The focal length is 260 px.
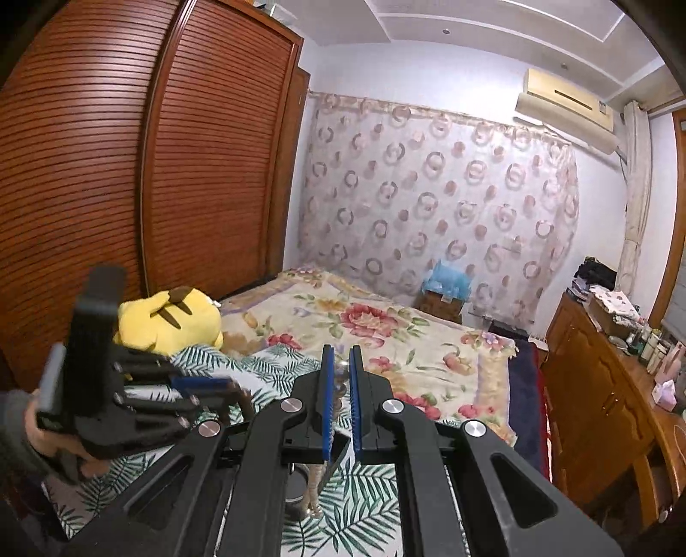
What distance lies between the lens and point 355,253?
2.248 meters

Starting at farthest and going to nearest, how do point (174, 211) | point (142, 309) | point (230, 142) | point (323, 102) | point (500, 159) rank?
point (323, 102)
point (500, 159)
point (230, 142)
point (174, 211)
point (142, 309)

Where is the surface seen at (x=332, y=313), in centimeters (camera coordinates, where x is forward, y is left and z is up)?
(128.2, 4.3, -12.0)

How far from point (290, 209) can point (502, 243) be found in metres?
1.830

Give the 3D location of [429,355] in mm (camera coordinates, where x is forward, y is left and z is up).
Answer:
(1080, -382, -289)

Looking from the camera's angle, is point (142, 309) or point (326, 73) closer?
point (142, 309)

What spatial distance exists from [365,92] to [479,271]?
1761mm

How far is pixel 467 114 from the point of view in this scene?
1514 mm

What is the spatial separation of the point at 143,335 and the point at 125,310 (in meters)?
0.099

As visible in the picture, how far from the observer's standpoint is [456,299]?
5.977 ft

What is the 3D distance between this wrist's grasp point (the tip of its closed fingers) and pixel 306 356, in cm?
81.6

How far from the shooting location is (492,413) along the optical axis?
77.0 cm

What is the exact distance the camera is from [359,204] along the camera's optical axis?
2.096 m

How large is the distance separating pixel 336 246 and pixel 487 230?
1.279m

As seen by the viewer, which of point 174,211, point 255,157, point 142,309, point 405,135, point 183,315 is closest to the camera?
point 142,309

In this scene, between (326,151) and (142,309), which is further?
(326,151)

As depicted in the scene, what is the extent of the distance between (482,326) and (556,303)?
2.274ft

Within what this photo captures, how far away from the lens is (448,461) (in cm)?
6.5

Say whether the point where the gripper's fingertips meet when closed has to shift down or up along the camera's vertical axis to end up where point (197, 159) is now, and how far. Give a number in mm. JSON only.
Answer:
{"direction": "up", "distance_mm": 542}

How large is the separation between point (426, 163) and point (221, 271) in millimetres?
1626

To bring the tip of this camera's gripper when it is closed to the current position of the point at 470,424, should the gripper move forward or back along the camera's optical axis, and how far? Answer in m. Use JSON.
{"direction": "back", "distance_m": 0.062}

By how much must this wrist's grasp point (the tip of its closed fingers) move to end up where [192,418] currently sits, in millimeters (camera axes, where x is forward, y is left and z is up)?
(24, 109, -58)

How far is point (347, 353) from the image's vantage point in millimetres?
1016

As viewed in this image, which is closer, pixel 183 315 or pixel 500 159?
pixel 183 315

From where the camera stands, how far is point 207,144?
0.842m

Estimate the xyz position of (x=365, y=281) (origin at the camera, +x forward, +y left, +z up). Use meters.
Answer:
(2.283, -0.208, 0.068)

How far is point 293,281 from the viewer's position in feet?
4.713
